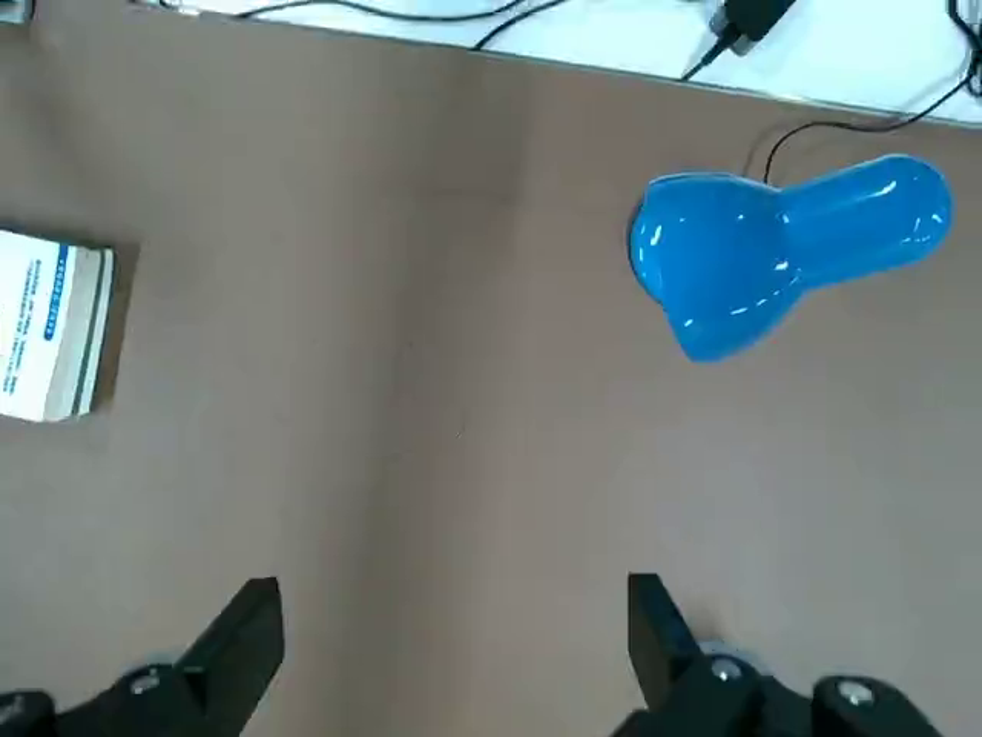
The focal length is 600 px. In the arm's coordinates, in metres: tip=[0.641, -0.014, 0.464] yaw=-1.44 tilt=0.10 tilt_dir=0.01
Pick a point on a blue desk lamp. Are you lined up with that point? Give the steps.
Blue desk lamp: at (784, 252)
Where the gripper would land: (481, 418)
Error right in the picture: about 0.154 m
Error up in the picture: about 0.110 m
Picture right, in the arm's axes = (cos(yaw), sin(yaw)) = (cos(-1.44), sin(-1.44)) = (0.130, -0.991)
Picture up, in the arm's axes = (-sin(yaw), cos(yaw)) = (0.991, 0.130)
Move = error right * picture right + error up * picture up = 0.154 * (0.130, -0.991) + 0.110 * (0.991, 0.130) = (0.129, -0.138) m
New position = tip + move = (0.641, -0.014) + (0.129, -0.138) = (0.770, -0.152) m
Length of the move = sqrt(0.129^2 + (-0.138)^2) = 0.189 m
Lined up (within 0.02 m)? 0.189 >= 0.02, so no
